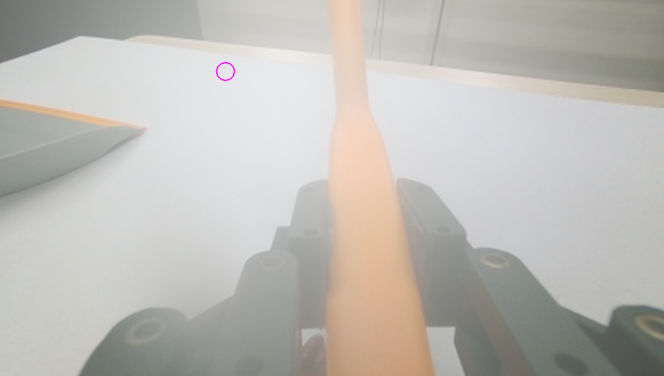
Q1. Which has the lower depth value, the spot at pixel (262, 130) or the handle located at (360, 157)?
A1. The handle located at (360, 157), it seems.

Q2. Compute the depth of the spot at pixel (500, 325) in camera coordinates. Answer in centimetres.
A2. Somewhere near 5.4cm.

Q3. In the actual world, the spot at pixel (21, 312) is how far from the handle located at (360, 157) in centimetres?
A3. The distance is about 16.4cm.

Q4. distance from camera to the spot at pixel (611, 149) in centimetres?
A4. 25.3cm or so.

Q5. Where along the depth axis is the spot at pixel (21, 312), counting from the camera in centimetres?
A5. About 14.7cm.

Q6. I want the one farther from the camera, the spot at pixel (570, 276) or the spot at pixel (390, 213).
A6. I think the spot at pixel (570, 276).

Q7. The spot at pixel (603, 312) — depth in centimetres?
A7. Its depth is about 14.8cm.

